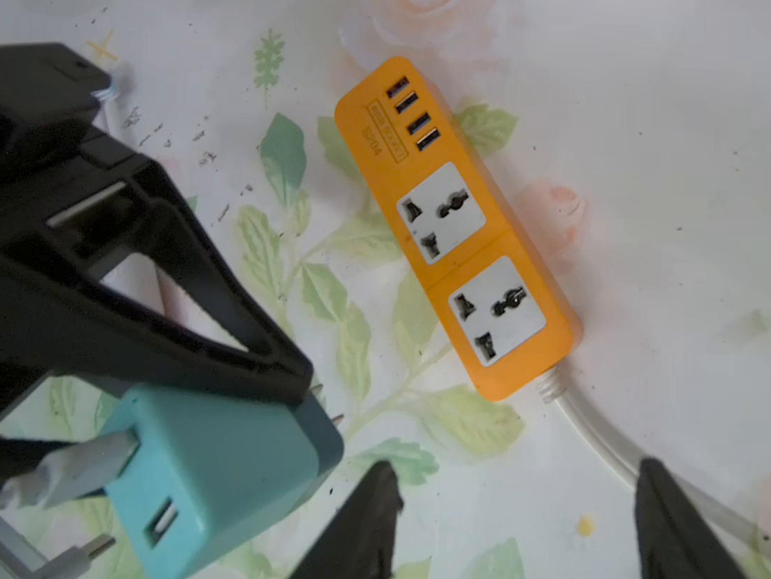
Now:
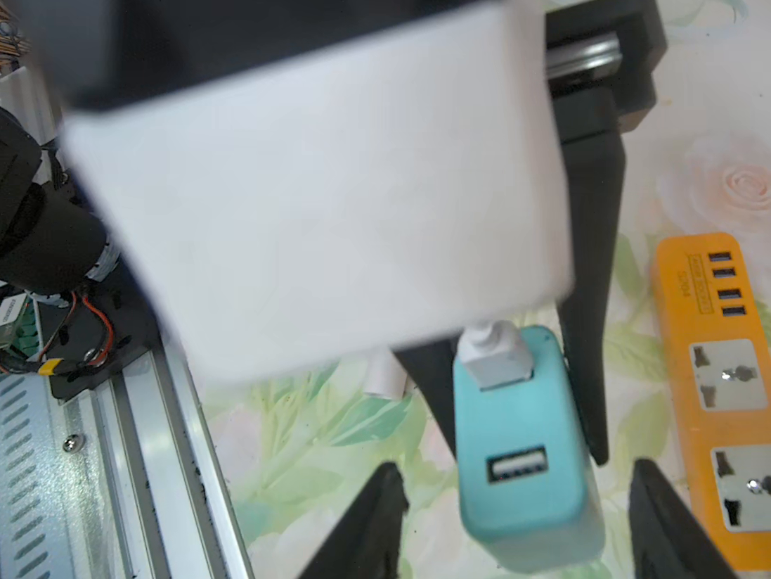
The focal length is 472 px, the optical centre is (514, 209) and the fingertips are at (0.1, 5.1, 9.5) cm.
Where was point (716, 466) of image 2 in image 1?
[458, 311]
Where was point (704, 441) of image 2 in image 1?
[441, 294]
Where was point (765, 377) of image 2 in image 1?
[476, 192]
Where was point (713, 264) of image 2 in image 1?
[393, 100]
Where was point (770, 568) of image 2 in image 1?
[540, 373]
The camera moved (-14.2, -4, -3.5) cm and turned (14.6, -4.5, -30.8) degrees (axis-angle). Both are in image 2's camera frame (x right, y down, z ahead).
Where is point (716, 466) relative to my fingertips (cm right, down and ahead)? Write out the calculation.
In image 1: (458, 311)
Lens distortion: small
Corrected for the turn = (458, 311) rotated by (-14.6, 4.5, 30.8) degrees = (410, 401)
Disparity in x = 410 − 716 = -306 px
Pixels from centre = 410 − 514 = -104 px
Depth = (focal length × move right − pixels from centre × move ahead) ÷ disparity = (472 × (-14.2) − (-104) × (-3.5)) ÷ (-306) = (-6702.4 − 364) ÷ (-306) = -7066.4 ÷ (-306) = 23.1 cm
Right of the camera ≈ 9.9 cm
Down from the camera ≈ 11.7 cm
Offset = (right, down, depth) − fingertips = (9.9, 11.7, 23.1) − (0.1, 5.1, 9.5) = (9.8, 6.6, 13.6) cm
Is that point where the fingertips would close? no
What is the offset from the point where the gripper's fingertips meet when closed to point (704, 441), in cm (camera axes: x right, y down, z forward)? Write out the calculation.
In image 1: (441, 294)
Lens distortion: small
Corrected for the turn = (441, 294) rotated by (-14.6, 4.5, 30.8) degrees = (405, 375)
Disparity in x = 405 − 704 = -299 px
Pixels from centre = 405 − 514 = -109 px
Depth = (focal length × move right − pixels from centre × move ahead) ÷ disparity = (472 × (-14.2) − (-109) × (-3.5)) ÷ (-299) = (-6702.4 − 381.5) ÷ (-299) = -7083.9 ÷ (-299) = 23.7 cm
Right of the camera ≈ 9.5 cm
Down from the camera ≈ 10.8 cm
Offset = (right, down, depth) − fingertips = (9.5, 10.8, 23.7) − (0.1, 5.1, 9.5) = (9.4, 5.7, 14.2) cm
Is that point where the fingertips would close? no
